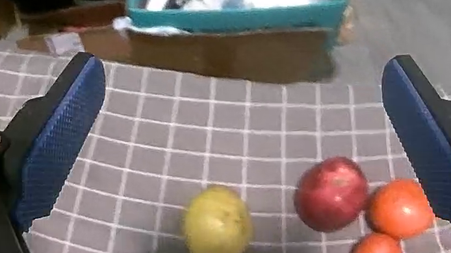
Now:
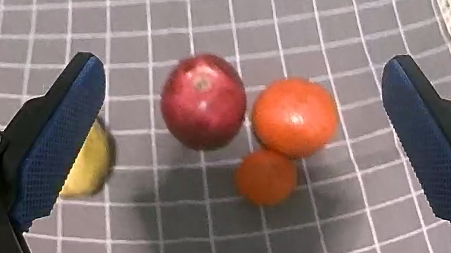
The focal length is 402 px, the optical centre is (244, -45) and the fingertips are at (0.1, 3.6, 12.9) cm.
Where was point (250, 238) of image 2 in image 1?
out of view
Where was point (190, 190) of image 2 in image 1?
out of view
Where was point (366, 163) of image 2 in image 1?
[448, 245]
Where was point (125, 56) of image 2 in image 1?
[260, 150]
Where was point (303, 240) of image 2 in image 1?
out of view
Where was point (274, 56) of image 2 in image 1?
[383, 159]
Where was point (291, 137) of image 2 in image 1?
[402, 223]
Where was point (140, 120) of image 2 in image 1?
[273, 206]
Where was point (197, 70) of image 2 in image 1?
[337, 170]
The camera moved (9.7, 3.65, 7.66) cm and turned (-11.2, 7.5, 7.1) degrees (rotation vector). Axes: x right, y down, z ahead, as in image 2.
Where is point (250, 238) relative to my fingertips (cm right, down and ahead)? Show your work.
In image 1: out of view, so can't triangulate
Depth: about 24.7 cm
Right of the camera: about 0.5 cm
Down from the camera: about 21.3 cm
From the fingertips = (right, down, depth) - fingertips = (0.5, 21.3, 24.7) - (0.1, 3.6, 12.9) = (0.4, 17.7, 11.8) cm
Would the fingertips close on that exact spot? no
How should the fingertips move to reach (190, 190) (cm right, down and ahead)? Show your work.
In image 1: out of view, so can't triangulate
Depth: about 27.7 cm
Right of the camera: about -4.3 cm
Down from the camera: about 18.7 cm
From the fingertips = (right, down, depth) - fingertips = (-4.3, 18.7, 27.7) - (0.1, 3.6, 12.9) = (-4.4, 15.1, 14.8) cm
Would the fingertips close on that exact spot? no
